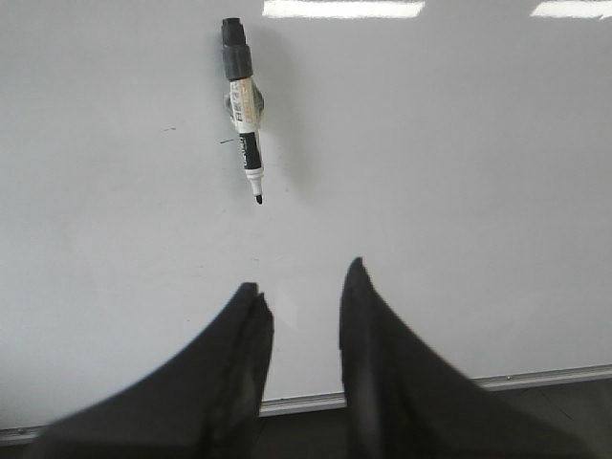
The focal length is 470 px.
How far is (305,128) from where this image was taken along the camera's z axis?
1.262 ft

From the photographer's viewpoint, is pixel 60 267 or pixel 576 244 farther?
pixel 576 244

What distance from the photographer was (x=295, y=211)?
1.344 ft

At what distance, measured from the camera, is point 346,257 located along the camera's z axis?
17.07 inches

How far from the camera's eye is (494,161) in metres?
0.418

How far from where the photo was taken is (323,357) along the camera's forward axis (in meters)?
0.471

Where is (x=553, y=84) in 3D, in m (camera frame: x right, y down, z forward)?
(0.207, -0.106, 0.401)

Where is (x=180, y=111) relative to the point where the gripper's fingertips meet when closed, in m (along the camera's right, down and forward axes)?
(-0.097, -0.109, 0.247)

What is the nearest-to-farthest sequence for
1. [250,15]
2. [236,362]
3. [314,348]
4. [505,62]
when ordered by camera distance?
[236,362] < [250,15] < [505,62] < [314,348]

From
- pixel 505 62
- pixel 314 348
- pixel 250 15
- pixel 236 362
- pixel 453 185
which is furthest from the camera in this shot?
pixel 314 348

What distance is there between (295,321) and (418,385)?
0.391 metres

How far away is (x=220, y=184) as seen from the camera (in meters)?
0.389

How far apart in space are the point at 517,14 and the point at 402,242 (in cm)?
20.9

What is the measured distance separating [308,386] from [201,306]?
0.145m

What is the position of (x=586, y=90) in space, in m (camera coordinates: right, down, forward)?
(0.238, -0.102, 0.406)

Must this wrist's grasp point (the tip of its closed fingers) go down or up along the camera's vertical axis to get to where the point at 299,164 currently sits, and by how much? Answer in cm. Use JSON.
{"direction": "up", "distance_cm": 7.1}

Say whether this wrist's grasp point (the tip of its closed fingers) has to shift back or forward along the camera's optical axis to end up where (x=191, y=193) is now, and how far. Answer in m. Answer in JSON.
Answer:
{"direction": "forward", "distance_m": 0.272}

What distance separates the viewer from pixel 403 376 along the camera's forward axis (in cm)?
7.2

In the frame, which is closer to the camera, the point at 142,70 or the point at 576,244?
the point at 142,70

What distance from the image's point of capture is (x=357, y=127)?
391mm

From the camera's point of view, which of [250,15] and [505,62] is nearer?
[250,15]

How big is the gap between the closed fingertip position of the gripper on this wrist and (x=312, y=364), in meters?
0.376

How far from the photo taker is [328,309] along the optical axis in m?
0.451

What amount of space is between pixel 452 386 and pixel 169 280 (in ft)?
1.224

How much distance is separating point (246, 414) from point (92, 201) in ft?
1.111

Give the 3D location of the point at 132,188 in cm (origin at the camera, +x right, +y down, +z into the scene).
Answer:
(-13.9, -1.7, 37.8)

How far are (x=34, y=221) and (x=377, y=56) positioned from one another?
0.299 metres
